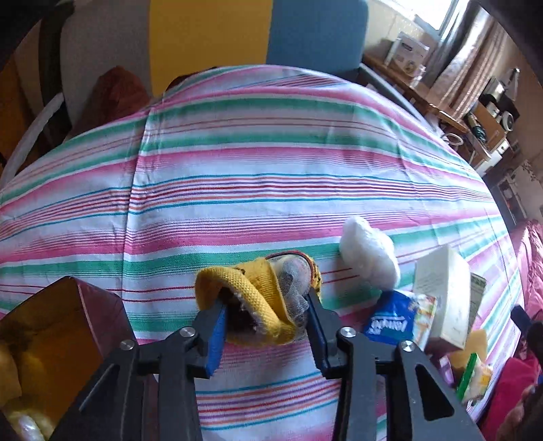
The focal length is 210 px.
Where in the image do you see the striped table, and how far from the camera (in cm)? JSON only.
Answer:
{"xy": [272, 176], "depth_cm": 19.8}

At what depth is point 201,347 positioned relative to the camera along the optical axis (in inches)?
2.77

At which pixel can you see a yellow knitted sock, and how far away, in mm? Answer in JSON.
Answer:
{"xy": [251, 299], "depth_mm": 96}

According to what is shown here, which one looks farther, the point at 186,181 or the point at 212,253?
the point at 186,181

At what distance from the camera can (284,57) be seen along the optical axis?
50.0cm

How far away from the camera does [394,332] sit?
11.8 cm

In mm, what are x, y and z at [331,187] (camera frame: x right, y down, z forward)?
(67, -51, 208)

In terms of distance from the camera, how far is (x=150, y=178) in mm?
177

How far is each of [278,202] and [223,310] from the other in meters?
0.12

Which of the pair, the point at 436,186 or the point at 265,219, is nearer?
the point at 265,219

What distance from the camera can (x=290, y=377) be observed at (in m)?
0.13

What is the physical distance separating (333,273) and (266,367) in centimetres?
9.3

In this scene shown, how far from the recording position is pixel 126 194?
167 mm

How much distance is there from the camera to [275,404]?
0.376ft

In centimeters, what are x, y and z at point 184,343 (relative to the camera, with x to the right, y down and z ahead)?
(-3.2, 4.1, 6.9)

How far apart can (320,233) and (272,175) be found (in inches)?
2.88

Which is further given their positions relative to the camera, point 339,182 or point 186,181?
point 339,182

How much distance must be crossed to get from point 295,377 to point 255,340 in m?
0.06

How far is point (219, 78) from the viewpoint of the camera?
22.7 cm

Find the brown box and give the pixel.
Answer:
[68,326]
